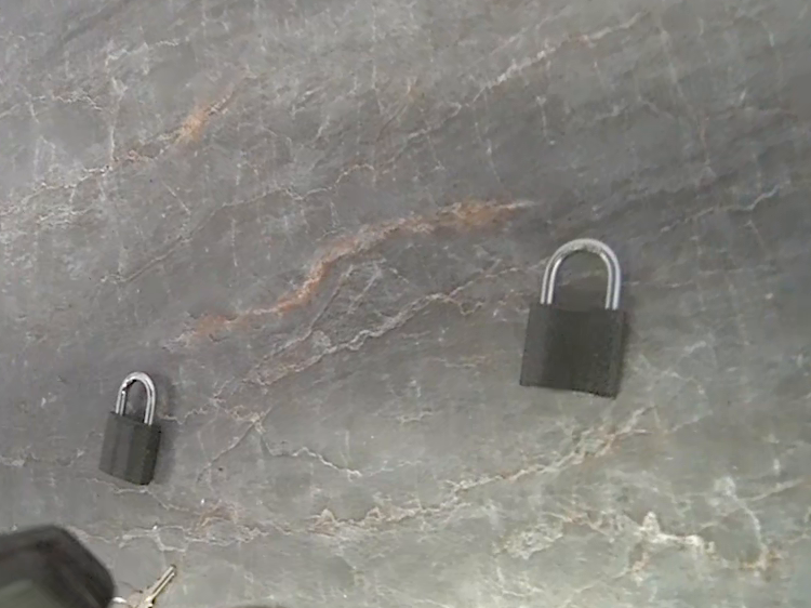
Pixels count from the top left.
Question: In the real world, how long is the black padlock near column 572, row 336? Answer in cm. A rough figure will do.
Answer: around 5 cm

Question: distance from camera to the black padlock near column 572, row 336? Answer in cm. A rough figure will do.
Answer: around 25 cm

